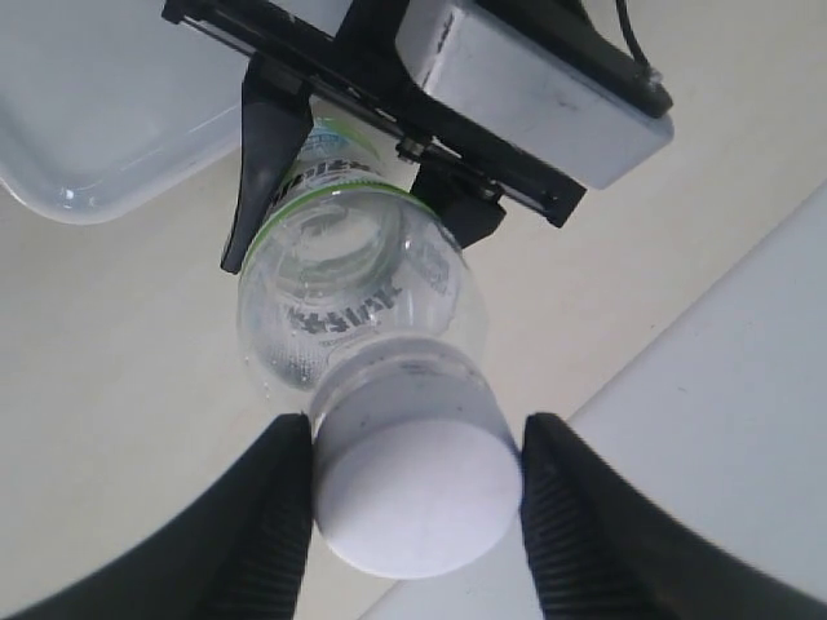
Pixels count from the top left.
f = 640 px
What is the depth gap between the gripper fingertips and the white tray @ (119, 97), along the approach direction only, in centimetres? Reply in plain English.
Along the tool axis, the white tray @ (119, 97) sits beyond the tool tip by 19.4 centimetres.
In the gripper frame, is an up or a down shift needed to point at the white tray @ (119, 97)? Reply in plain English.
In the end effector's frame, the vertical direction toward the white tray @ (119, 97) is up.
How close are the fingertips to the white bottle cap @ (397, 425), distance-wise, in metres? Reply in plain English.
The gap between the jaw tips and the white bottle cap @ (397, 425) is about 0.024 metres.
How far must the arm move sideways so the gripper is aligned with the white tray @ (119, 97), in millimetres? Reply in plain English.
Measured left/right from the fingertips, the white tray @ (119, 97) sits 128 millimetres left.
